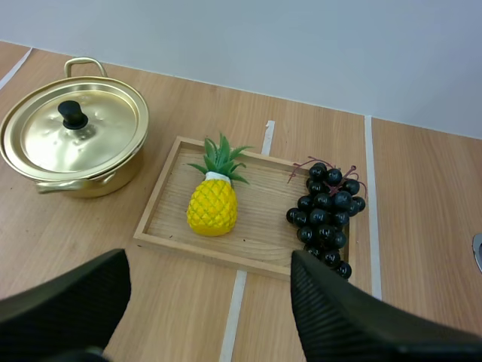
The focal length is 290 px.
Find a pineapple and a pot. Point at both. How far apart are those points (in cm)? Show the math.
Pineapple: pixel (213, 204), depth ≈ 32.5 cm
Pot: pixel (74, 135), depth ≈ 34.5 cm
Gap in the image plane ≈ 18.6 cm
Depth gap = 34.5 − 32.5 = 2.0 cm
Distance = √(gap in the image plane² + depth gap²) = √(18.6² + 2.0²) = 18.7 cm
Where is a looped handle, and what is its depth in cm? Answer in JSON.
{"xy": [83, 59], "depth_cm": 39.6}
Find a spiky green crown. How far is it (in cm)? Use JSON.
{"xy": [218, 158], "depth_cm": 36.8}
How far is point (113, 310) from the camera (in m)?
0.102
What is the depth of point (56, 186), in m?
0.291
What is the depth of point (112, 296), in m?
0.102
